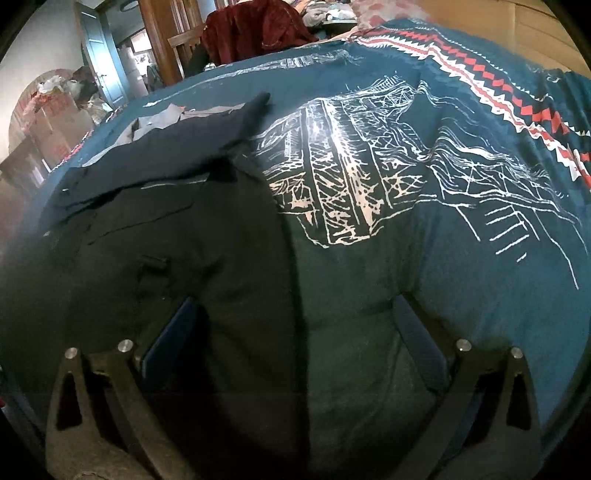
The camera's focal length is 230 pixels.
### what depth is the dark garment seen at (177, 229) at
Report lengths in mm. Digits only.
143

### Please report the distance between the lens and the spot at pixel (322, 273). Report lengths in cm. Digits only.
11.1

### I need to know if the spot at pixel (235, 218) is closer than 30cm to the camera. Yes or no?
yes

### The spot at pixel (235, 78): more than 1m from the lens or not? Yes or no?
no

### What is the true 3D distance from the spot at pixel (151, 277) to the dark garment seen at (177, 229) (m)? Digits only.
0.039

